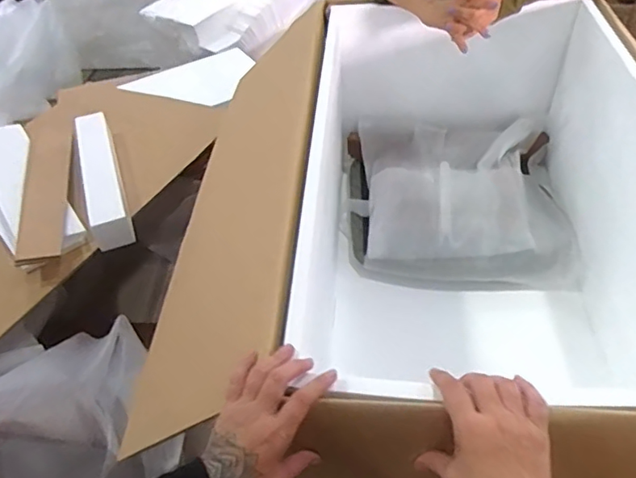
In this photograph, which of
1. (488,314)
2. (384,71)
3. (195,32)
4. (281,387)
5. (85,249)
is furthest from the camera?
(195,32)

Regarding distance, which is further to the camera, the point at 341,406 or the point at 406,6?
the point at 406,6

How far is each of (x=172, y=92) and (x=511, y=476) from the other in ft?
4.635

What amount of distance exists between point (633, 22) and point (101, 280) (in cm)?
212.4

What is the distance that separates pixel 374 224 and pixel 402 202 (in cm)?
8.7

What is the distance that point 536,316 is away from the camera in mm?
1116

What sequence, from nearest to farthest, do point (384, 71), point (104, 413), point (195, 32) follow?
point (104, 413) → point (384, 71) → point (195, 32)

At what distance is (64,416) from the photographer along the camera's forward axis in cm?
75.9

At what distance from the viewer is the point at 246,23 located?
2.587m

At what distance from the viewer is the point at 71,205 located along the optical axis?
107.8cm

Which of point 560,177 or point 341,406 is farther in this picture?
point 560,177

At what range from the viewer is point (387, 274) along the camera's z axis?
1.171 meters

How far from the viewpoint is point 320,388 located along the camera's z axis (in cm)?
52.1

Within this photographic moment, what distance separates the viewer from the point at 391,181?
50.25 inches

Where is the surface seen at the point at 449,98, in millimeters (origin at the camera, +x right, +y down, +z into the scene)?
(316, -337, 1297)

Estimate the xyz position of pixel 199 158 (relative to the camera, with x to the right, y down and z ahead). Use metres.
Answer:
(-0.275, -0.187, 1.252)

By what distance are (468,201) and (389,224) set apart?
0.587 feet

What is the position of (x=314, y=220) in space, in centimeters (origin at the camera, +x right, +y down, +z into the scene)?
(-0.8, -3.9, 111.8)

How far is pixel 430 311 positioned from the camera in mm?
1165

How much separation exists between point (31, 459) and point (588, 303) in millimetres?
1034

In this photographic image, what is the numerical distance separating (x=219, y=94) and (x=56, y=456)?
1.132 m

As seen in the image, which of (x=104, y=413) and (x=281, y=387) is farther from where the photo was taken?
(x=104, y=413)

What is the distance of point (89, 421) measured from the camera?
0.770 meters
